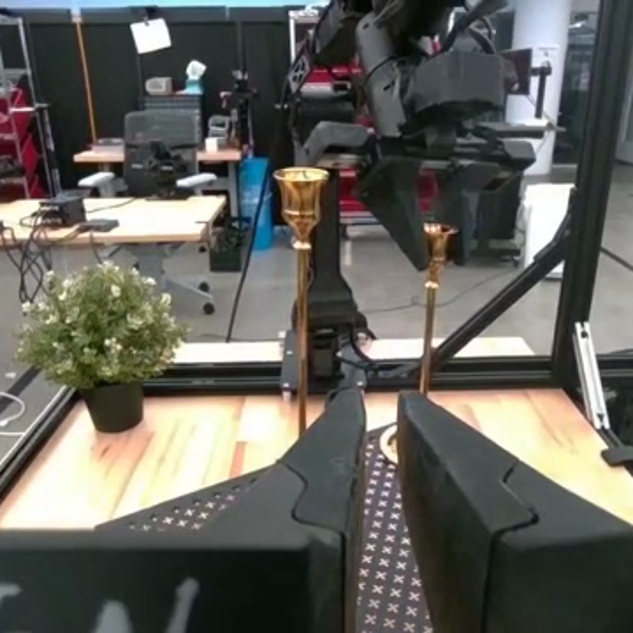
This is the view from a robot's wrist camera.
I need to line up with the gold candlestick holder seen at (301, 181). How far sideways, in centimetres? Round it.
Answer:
Approximately 3 cm left.
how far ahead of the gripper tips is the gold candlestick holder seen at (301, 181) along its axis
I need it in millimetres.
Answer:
Around 236 mm forward.
